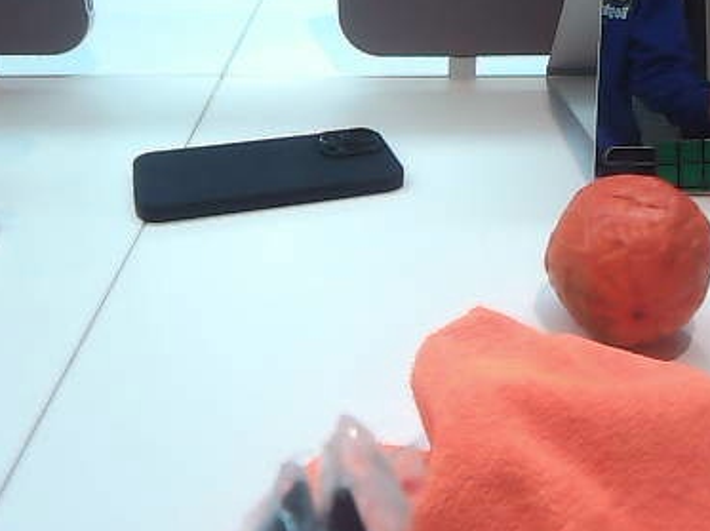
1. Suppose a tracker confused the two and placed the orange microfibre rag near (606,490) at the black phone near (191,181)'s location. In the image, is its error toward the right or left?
left
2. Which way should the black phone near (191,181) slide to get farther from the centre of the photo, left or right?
left
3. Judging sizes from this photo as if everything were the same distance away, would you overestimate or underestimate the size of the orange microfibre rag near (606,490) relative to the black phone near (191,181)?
overestimate
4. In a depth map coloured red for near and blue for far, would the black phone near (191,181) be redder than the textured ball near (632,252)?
no
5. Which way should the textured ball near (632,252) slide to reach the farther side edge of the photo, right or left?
left
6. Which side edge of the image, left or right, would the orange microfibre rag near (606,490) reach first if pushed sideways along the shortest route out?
right
